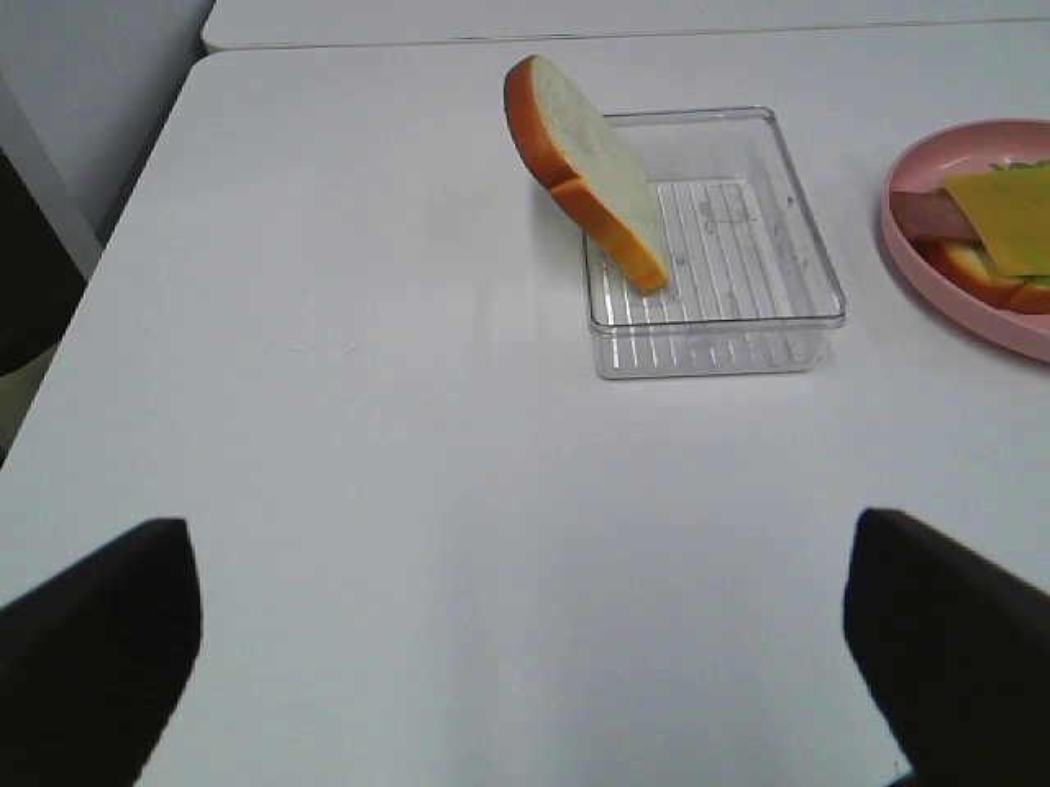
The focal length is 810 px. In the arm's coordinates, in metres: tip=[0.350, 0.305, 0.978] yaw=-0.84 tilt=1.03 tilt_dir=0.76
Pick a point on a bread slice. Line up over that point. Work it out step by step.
Bread slice: at (593, 172)
Going straight down, the gripper lands: below the picture
Error right in the picture: about 0.035 m
Error up in the picture: about 0.309 m
Picture right, in the arm's axes = (cos(yaw), sin(yaw)) = (cos(-0.84), sin(-0.84)) = (0.667, -0.745)
Picture up, in the arm's axes = (-sin(yaw), cos(yaw)) = (0.745, 0.667)
Move = error right * picture right + error up * picture up = 0.035 * (0.667, -0.745) + 0.309 * (0.745, 0.667) = (0.254, 0.180) m
New position = tip + move = (0.350, 0.305) + (0.254, 0.180) = (0.604, 0.485) m
Distance to move = sqrt(0.254^2 + 0.180^2) = 0.311 m
Lined up already (within 0.02 m)? 0.311 >= 0.02, so no
